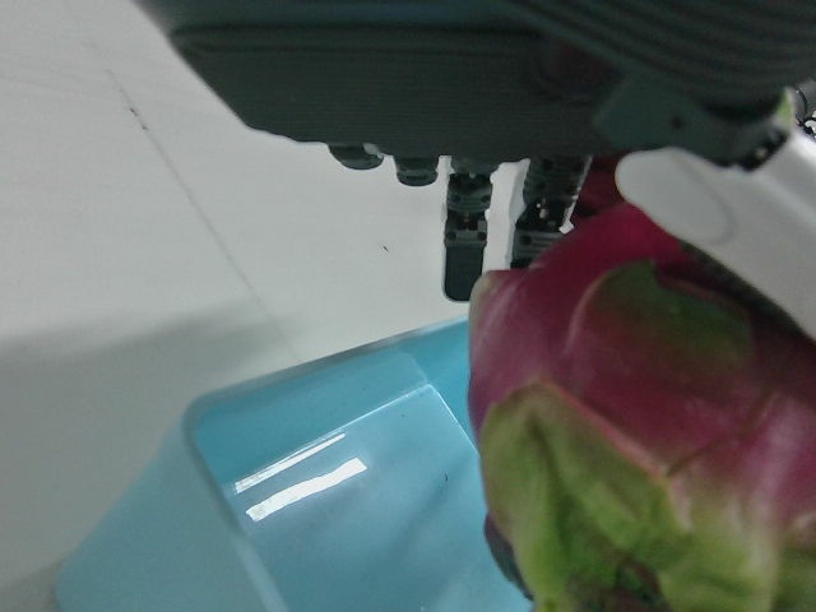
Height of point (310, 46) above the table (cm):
21
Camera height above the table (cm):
23
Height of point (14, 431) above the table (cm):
0
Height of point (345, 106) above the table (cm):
20
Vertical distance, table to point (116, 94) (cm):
0
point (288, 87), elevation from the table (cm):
20
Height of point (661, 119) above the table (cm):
23
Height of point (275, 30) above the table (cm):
21
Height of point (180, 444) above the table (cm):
10
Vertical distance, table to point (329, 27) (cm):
21
